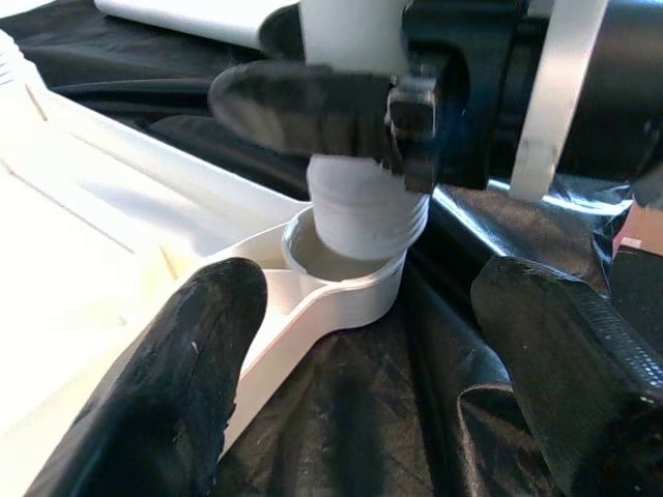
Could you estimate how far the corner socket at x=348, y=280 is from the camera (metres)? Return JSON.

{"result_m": 0.167}

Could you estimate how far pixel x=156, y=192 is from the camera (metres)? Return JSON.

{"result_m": 0.237}

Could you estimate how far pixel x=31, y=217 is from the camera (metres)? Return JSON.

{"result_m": 0.232}

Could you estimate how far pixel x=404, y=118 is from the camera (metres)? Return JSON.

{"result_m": 0.084}

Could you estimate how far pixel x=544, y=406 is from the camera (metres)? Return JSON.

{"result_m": 0.072}

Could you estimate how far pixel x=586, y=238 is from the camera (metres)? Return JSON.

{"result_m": 0.215}

